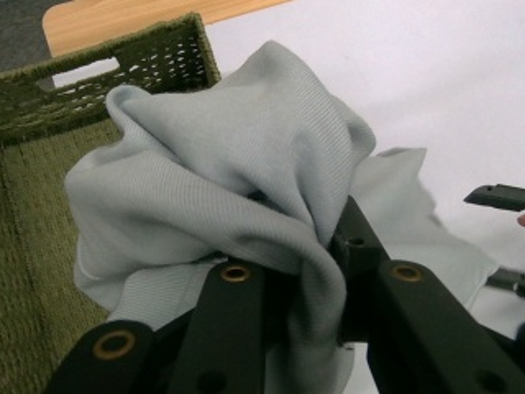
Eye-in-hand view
- which is deeper the spot at pixel (69, 336) or the spot at pixel (171, 168)
= spot at pixel (69, 336)
- Find the distance between the spot at pixel (12, 284) and the camera. (in cm)
= 34.1
- What's the range from the camera to the spot at pixel (153, 268) in cm?
= 10.0
- I'm trying to figure out how much farther back the spot at pixel (71, 56) is than the spot at pixel (173, 136). Any idea in cm?
= 23.1
- what is distance between the spot at pixel (173, 136) and the spot at pixel (12, 284)
(in cm)
= 35.0
